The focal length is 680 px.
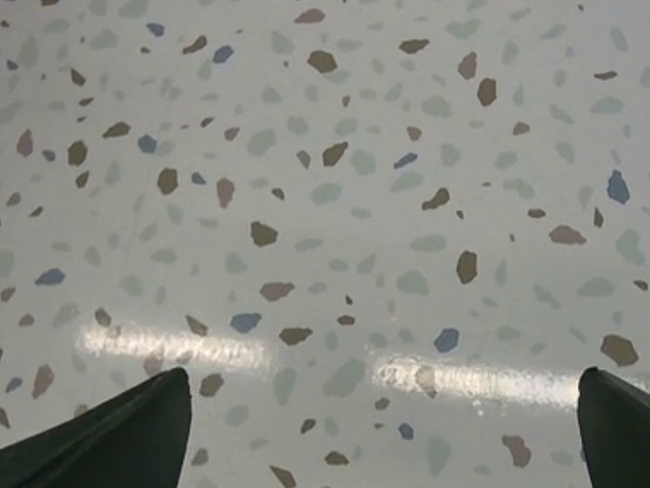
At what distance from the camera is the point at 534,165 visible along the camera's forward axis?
1.337ft

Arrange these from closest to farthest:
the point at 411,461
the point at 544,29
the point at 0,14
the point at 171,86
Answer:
1. the point at 411,461
2. the point at 544,29
3. the point at 171,86
4. the point at 0,14

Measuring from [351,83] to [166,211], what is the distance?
0.480 feet

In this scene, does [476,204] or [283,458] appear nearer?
[283,458]

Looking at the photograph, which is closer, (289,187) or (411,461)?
(411,461)

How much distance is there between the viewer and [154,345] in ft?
1.36

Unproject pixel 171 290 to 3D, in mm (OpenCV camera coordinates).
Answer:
(-94, 29, 425)

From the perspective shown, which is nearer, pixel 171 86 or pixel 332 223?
pixel 332 223

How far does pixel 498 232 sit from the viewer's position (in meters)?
0.40

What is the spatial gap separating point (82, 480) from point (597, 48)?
42.2cm

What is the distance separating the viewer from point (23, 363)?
427 millimetres

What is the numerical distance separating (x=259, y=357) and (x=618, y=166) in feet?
0.80

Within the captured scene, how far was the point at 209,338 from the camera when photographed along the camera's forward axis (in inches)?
16.10

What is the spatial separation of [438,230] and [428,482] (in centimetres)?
14.7

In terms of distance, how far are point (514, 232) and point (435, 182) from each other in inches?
2.28

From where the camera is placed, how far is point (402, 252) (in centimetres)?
40.4

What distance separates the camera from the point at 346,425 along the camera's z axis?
37.3 centimetres

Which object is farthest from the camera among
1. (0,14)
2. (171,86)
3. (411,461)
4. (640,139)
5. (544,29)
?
(0,14)

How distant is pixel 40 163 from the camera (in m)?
0.48

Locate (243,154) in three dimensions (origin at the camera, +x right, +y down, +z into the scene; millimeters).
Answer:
(-52, -57, 450)

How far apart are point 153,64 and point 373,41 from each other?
0.15m

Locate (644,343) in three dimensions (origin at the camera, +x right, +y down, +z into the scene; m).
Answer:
(0.177, 0.055, 0.356)

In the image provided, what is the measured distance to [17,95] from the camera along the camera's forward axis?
0.50 meters
